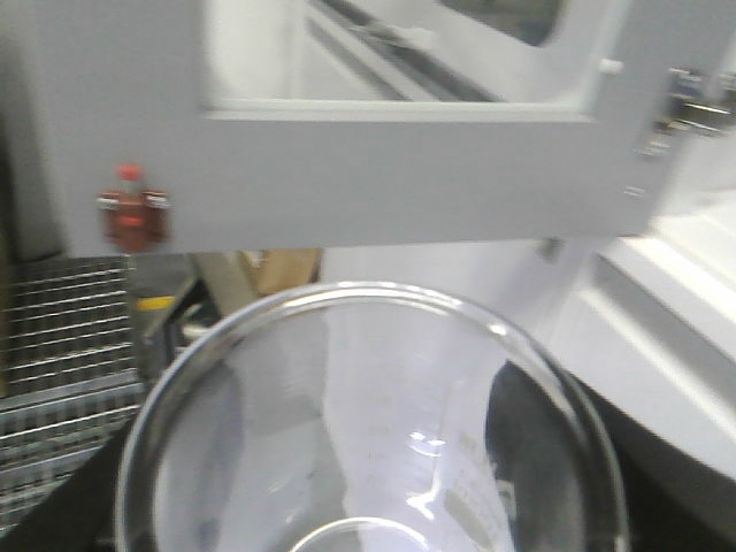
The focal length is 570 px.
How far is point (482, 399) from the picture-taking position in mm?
104

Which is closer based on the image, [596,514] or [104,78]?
[596,514]

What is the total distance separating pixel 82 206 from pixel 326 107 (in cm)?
14.8

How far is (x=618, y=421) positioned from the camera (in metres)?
0.09

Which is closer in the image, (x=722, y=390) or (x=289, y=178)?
(x=289, y=178)

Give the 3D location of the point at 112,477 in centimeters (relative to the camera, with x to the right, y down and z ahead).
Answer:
(-3.5, 3.0, 7.8)

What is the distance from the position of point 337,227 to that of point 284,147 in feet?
0.22

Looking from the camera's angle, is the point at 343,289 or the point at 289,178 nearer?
the point at 343,289

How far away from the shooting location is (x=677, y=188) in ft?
1.45

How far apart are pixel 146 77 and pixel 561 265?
400 mm

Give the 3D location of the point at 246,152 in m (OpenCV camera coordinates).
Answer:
(-0.070, -0.060, 0.329)

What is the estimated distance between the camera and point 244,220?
13.86 inches

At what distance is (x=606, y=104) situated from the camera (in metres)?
0.38

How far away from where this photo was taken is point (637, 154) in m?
0.40

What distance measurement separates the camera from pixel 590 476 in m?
0.08

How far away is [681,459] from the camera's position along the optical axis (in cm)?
7.8

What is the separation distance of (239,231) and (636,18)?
276mm
